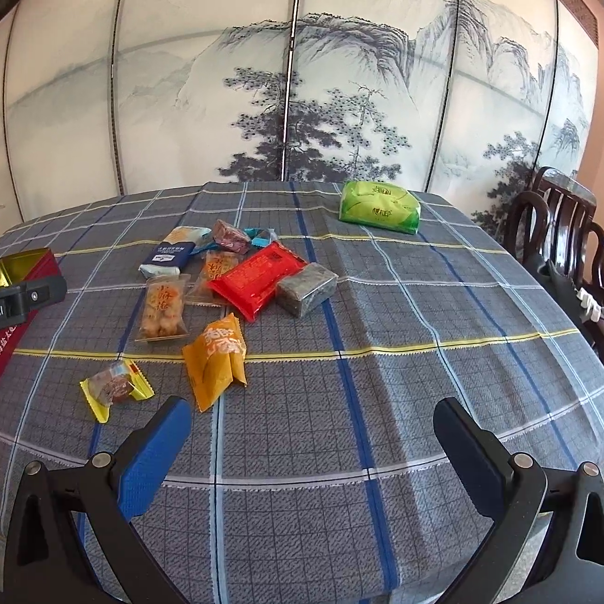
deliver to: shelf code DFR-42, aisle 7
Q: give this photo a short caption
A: wrapped snacks on a checked tablecloth
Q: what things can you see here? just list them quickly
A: several wrapped snacks, a green pack, a checked tablecloth, a painted folding screen, a wooden chair and gripper jaws.
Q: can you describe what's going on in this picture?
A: a gripper with two dark jaws is held over a table covered in a blue-grey checked cloth. a bunch of colourful wrapped snacks and packets is scattered on the cloth, with a green pack further back. behind the table there's a folding screen painted with misty mountains and trees, and a dark wooden chair off to the right.
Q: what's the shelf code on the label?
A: DFR-42
Q: Before I pick it up, is the dark wrapped block located at (307,288) wider than 2 cm? Reply YES or NO.
A: YES
